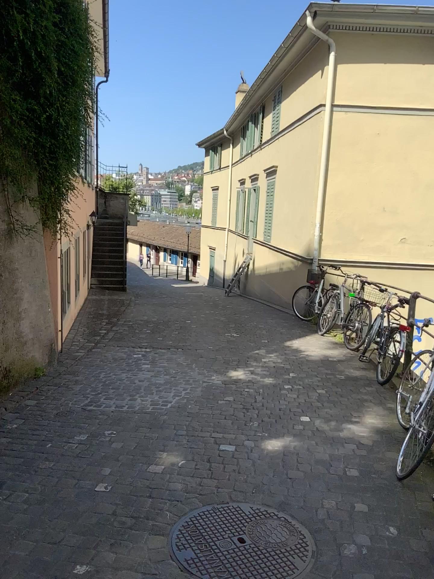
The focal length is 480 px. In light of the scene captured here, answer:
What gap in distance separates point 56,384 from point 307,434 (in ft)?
8.25

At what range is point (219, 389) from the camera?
4828 millimetres

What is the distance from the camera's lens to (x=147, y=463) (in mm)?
3137

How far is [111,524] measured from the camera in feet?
8.03

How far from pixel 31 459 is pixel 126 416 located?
0.94 m

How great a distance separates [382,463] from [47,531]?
6.97 feet

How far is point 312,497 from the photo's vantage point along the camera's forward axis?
9.13 ft

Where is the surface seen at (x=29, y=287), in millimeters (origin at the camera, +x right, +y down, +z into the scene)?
(-1923, -6, 4910)

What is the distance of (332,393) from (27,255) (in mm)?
3351

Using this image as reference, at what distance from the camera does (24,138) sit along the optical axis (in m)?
4.54

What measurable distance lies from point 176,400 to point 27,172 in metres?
2.55

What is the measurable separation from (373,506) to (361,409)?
5.41 ft

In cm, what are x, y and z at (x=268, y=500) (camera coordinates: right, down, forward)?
(29, 121, 275)

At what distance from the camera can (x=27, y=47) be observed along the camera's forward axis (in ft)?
14.3

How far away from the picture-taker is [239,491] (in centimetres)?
283

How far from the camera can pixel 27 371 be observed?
15.6ft

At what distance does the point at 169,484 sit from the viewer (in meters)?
2.88

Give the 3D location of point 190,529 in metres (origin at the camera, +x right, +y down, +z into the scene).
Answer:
(-0.14, 1.22, 2.44)
